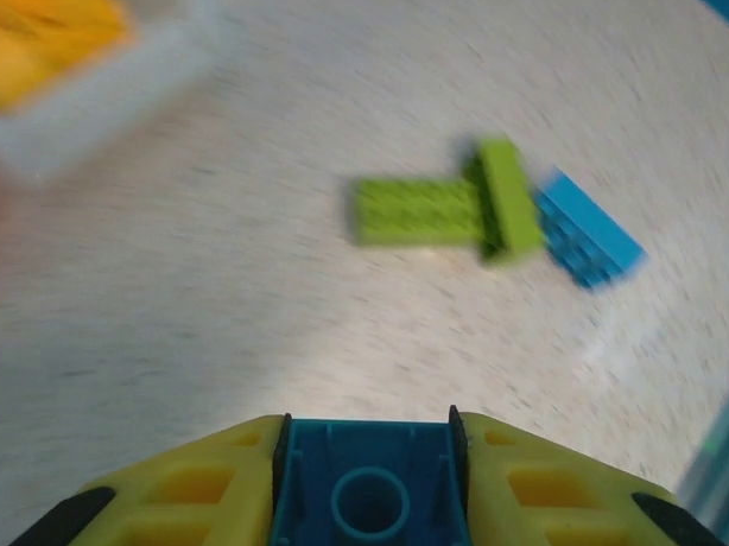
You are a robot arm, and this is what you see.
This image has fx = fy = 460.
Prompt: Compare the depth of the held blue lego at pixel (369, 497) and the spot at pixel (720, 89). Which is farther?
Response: the spot at pixel (720, 89)

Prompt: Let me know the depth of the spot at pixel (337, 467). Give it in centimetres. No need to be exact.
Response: That's 8 cm.

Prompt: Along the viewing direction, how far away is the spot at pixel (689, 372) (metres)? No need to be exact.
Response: Roughly 0.26 m.

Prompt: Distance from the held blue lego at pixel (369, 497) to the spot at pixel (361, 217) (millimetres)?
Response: Estimated: 164 mm.

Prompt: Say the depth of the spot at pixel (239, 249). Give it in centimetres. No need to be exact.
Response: Somewhere near 23 cm.

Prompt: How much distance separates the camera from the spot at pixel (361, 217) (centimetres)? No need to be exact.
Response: It's roughly 23 cm from the lens.

